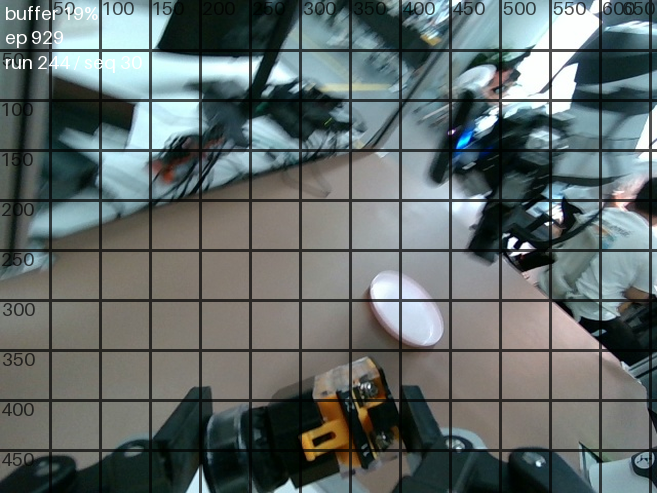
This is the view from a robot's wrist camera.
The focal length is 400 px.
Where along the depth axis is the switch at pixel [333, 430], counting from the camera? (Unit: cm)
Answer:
12.9 cm
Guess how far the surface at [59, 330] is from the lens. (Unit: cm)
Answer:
46.4 cm
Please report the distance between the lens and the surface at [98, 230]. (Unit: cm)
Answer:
58.7 cm
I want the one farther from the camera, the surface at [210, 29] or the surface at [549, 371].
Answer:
The surface at [549, 371]
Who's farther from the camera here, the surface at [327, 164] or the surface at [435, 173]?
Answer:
The surface at [327, 164]
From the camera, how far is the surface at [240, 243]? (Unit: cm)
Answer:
73.2 cm
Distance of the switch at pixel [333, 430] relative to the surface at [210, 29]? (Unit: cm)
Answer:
93.6 cm
